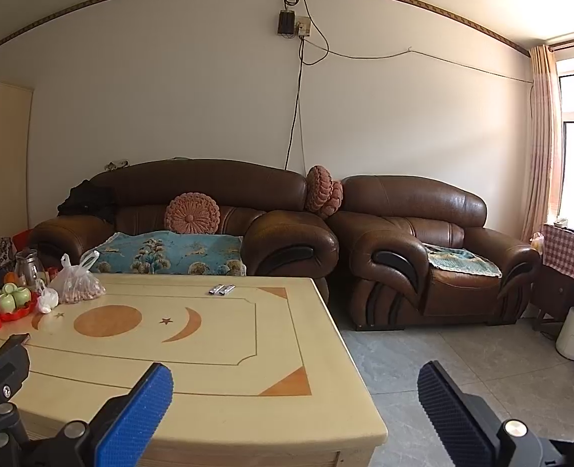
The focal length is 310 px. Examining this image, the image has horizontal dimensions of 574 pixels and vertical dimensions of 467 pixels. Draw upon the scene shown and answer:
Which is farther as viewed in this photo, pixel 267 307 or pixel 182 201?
pixel 182 201

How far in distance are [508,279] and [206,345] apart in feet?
6.381

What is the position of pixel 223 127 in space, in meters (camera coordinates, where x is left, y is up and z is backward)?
(0.490, 0.828, -2.260)

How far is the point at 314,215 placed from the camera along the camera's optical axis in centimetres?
210.8

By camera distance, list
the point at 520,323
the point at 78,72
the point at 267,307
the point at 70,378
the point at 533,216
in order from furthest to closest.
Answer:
the point at 533,216, the point at 78,72, the point at 520,323, the point at 267,307, the point at 70,378

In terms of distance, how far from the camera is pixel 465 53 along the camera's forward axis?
7.344ft

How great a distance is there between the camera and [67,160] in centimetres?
219.8

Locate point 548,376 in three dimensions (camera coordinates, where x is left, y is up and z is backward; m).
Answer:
(-1.468, -0.727, -1.109)

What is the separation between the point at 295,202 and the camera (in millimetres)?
2117

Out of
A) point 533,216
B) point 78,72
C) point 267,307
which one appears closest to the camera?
point 267,307

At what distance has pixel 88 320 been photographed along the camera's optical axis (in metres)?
0.710

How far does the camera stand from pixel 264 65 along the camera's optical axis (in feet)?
7.214

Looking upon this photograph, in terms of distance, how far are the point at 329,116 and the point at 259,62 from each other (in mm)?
716

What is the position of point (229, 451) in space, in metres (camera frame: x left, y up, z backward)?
(0.093, -0.330, -0.382)

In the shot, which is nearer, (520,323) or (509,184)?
(520,323)

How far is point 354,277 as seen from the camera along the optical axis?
1.639m

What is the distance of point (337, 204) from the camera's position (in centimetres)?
215.2

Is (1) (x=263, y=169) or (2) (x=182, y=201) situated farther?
(1) (x=263, y=169)

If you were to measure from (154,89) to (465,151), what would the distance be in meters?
2.704

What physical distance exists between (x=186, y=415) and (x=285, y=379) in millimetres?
210

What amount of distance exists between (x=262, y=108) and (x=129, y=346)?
205.4 centimetres

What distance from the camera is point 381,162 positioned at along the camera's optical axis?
7.761 ft

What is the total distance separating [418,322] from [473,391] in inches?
24.33
